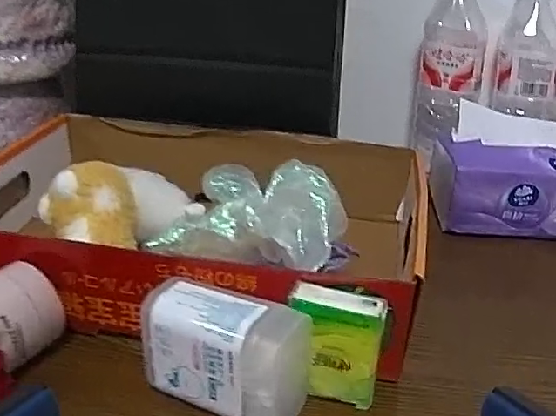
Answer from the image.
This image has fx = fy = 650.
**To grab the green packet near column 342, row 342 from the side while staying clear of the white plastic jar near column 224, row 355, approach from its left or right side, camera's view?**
right

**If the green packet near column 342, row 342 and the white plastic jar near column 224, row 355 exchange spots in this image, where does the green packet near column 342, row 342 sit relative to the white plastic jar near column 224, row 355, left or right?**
left

